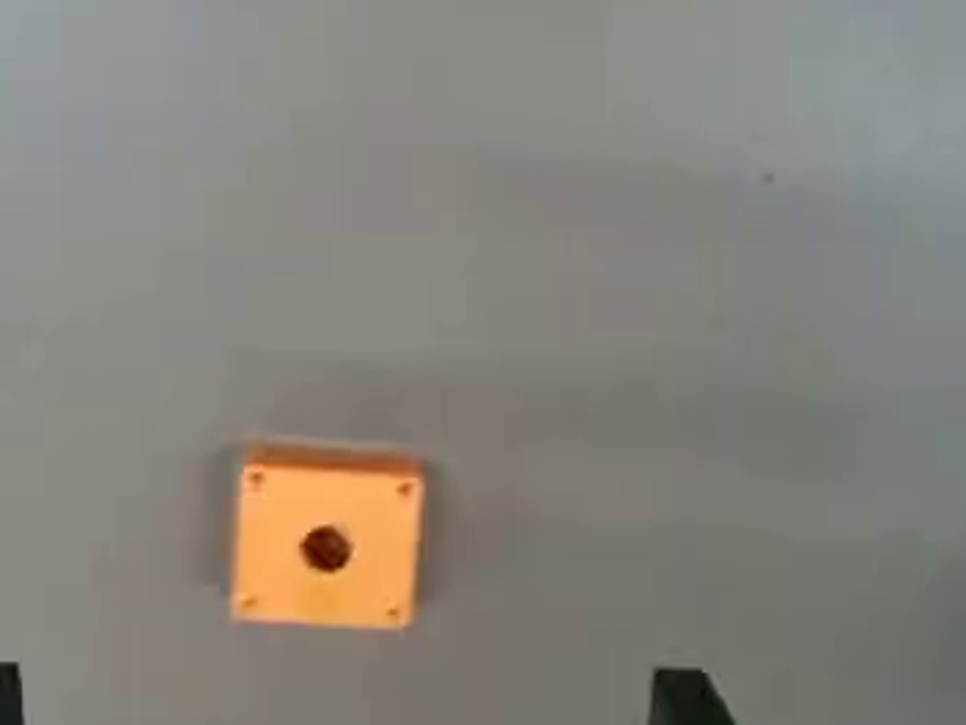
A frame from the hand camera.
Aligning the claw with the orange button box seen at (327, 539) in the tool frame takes 28 millimeters left and 75 millimeters down.
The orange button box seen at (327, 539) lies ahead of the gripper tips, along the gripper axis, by 298 millimeters.
